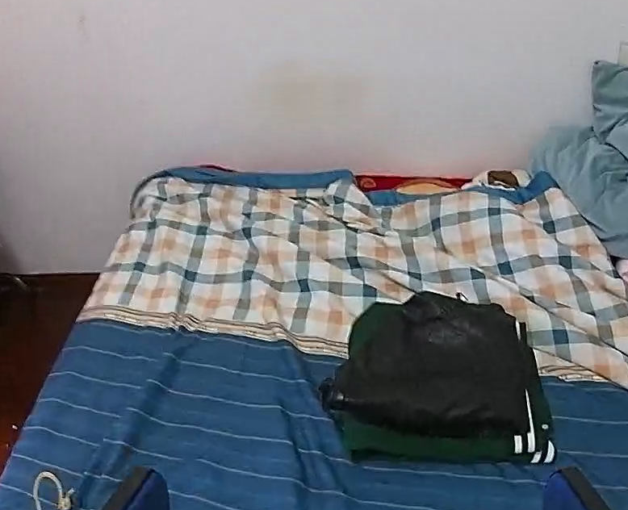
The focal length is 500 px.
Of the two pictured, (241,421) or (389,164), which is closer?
(241,421)

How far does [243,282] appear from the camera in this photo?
109.4 centimetres

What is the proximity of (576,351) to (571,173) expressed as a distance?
0.46m

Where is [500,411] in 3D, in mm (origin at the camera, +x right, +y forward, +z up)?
(283, 694, -233)

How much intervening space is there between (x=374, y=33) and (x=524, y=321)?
763 mm

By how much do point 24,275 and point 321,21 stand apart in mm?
1578

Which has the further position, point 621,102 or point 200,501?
point 621,102

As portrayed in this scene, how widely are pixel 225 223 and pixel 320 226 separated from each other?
24.0 centimetres

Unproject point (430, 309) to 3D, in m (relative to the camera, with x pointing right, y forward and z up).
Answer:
(0.199, 0.836, -0.092)

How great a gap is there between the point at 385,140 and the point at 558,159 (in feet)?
1.50

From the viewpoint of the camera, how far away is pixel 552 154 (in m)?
1.15

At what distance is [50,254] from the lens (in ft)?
5.82

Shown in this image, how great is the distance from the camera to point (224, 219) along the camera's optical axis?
1255mm

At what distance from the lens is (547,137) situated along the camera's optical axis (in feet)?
3.94

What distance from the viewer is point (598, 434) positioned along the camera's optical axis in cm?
72.9

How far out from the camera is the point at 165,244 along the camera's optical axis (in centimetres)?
119.6

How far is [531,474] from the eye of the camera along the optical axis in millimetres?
684

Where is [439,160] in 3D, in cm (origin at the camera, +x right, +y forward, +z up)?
(33.9, 133.1, 26.4)

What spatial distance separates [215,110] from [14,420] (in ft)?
3.93

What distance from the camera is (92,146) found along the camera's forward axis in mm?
1447

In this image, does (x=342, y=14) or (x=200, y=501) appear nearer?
(x=200, y=501)
